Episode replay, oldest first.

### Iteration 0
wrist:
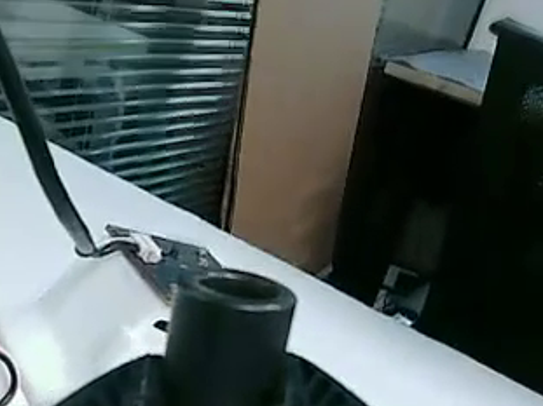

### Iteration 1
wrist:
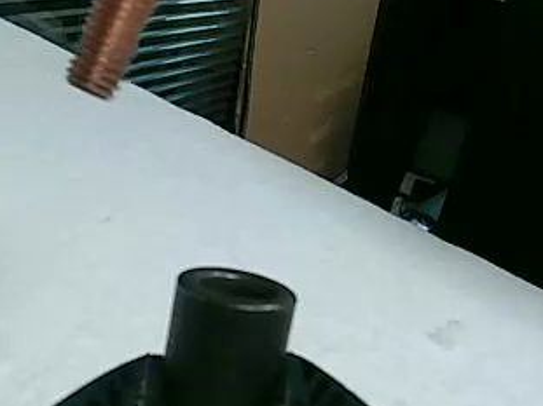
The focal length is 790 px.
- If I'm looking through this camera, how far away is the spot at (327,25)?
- 1.33m
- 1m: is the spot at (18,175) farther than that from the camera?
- no
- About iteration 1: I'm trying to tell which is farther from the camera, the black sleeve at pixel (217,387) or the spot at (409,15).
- the spot at (409,15)
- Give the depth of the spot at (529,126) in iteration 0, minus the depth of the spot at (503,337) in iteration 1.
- 0.15m
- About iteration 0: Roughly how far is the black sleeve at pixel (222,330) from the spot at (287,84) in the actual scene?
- 1.14m
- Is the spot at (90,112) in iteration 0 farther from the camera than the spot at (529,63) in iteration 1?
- yes
